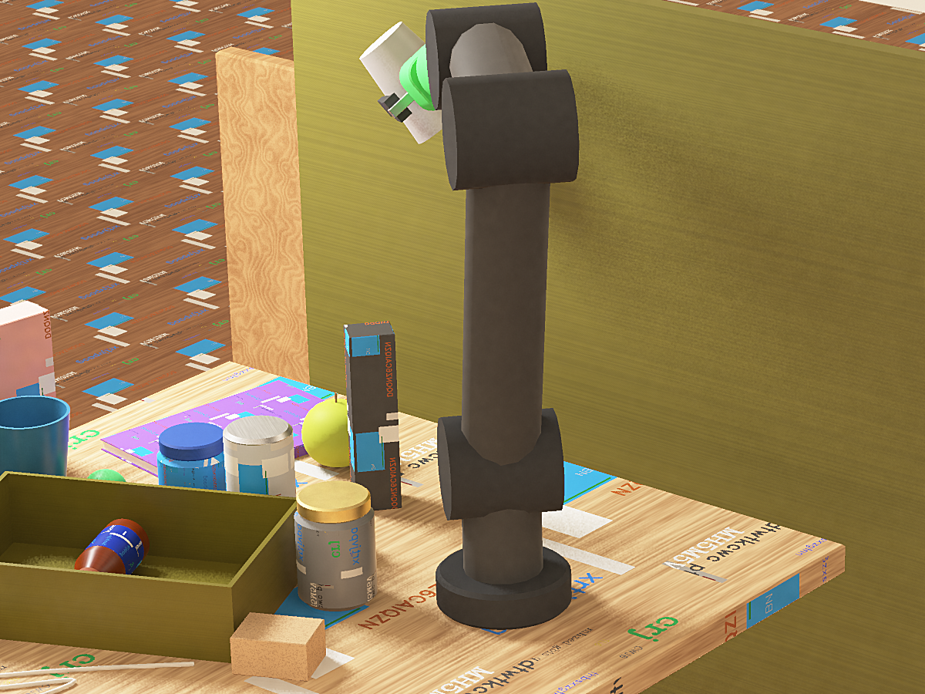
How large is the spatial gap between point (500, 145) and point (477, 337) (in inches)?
8.73

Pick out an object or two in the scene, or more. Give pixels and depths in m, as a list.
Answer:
- box (278,646): 3.262 m
- jar (335,546): 3.369 m

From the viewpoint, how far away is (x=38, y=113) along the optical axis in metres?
7.850

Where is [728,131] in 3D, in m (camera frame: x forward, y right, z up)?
(3.620, 0.259, 0.210)

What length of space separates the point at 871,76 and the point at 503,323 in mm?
505

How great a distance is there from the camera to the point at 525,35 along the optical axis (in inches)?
136.81

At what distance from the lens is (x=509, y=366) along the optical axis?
323.8 cm

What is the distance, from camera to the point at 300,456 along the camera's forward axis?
374.0 centimetres

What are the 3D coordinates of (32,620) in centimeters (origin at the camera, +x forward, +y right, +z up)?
(334.9, -38.8, -24.7)

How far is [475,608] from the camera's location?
131.77 inches

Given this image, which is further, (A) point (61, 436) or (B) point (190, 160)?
(B) point (190, 160)

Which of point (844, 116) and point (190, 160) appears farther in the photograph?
point (190, 160)

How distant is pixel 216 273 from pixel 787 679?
128.03 inches

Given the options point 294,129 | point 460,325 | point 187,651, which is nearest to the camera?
point 187,651

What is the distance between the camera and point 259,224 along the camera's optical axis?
519.0 centimetres

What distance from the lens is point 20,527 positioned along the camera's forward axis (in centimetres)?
355.0

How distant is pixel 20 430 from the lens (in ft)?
11.642

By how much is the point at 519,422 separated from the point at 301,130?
2.681 ft
